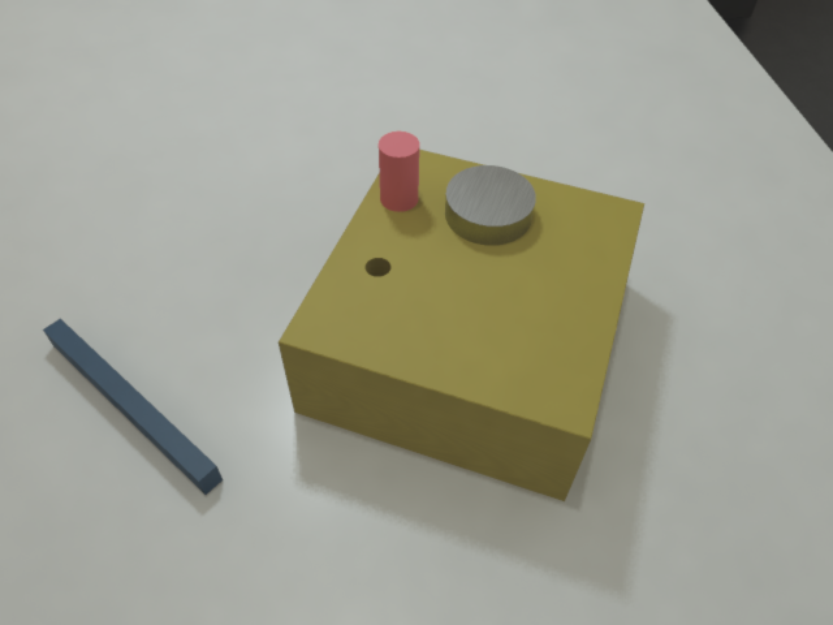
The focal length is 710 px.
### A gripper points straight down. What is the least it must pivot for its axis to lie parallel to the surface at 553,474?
~0 deg

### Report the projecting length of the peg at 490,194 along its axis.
~1.5 centimetres

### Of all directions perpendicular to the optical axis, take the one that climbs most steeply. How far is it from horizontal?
~39 deg

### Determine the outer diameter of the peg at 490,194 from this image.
~5.2 centimetres

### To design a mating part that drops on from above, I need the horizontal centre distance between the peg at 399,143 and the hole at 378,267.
~5.7 centimetres

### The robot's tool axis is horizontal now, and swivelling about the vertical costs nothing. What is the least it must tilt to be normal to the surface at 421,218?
~90 deg

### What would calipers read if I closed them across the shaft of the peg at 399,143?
~2.3 centimetres

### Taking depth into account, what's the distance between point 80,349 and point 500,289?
~24.9 centimetres

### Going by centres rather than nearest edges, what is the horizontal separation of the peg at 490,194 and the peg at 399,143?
~5.4 centimetres

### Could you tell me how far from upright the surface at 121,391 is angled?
~90 deg

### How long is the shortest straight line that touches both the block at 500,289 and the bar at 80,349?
~5.5 centimetres

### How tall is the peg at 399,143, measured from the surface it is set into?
~4.1 centimetres

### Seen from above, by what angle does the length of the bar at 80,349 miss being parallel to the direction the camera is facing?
~50 deg

